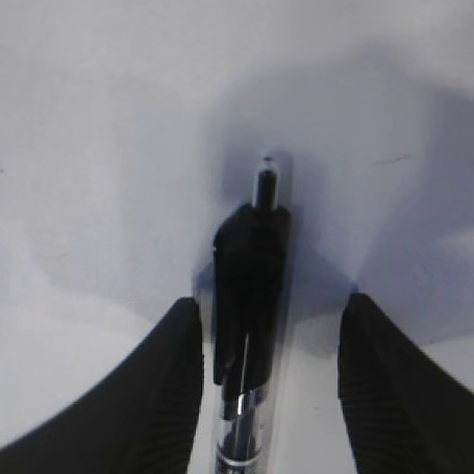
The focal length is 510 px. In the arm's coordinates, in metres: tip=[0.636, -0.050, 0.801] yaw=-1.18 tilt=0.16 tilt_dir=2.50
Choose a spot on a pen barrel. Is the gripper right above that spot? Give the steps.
Pen barrel: at (248, 318)
Where the gripper would land: (266, 311)
Offset right in the picture ≈ -0.003 m
Offset up in the picture ≈ 0.007 m
Picture right, in the arm's axes = (cos(yaw), sin(yaw)) = (cos(-1.18), sin(-1.18)) = (0.381, -0.925)
Picture up, in the arm's axes = (-sin(yaw), cos(yaw)) = (0.925, 0.381)
Move = offset right × picture right + offset up × picture up = -0.003 × (0.381, -0.925) + 0.007 × (0.925, 0.381) = (0.005, 0.005) m
Target = tip + move = (0.636, -0.050) + (0.005, 0.005) = (0.641, -0.045) m
Length of the move = √(0.005² + 0.005²) = 0.007 m
Lined up (within 0.02 m)? 0.007 < 0.02, so yes
